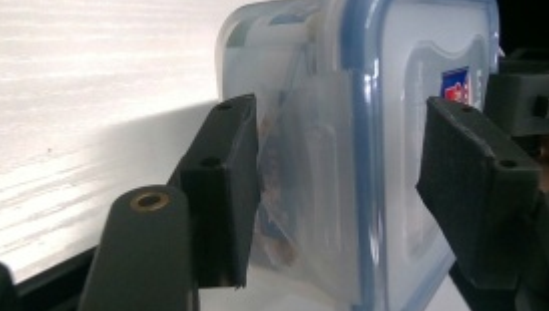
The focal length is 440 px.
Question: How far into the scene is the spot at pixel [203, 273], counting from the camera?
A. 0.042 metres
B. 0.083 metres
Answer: B.

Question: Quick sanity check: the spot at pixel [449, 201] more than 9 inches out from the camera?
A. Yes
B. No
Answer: B.

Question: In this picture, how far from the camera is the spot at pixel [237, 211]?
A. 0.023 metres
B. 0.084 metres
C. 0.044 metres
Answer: B.

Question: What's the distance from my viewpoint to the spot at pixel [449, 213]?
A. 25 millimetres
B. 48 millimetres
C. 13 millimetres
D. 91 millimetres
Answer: D.

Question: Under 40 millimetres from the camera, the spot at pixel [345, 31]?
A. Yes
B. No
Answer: B.

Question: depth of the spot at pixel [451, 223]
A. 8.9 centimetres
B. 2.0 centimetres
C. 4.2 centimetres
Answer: A.

